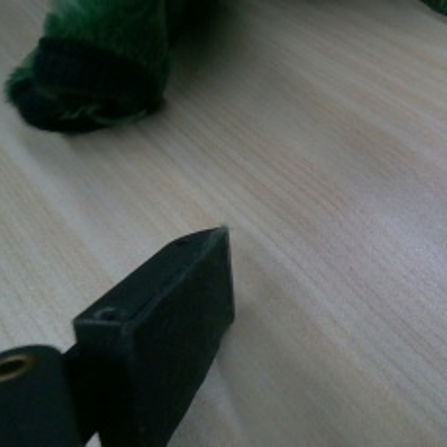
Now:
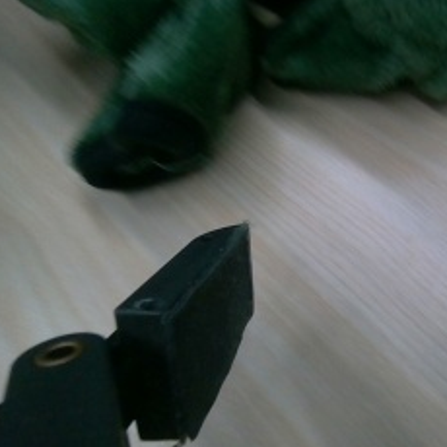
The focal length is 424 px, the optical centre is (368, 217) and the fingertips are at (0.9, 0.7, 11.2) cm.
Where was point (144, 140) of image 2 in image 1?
[72, 89]
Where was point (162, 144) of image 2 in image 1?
[94, 94]
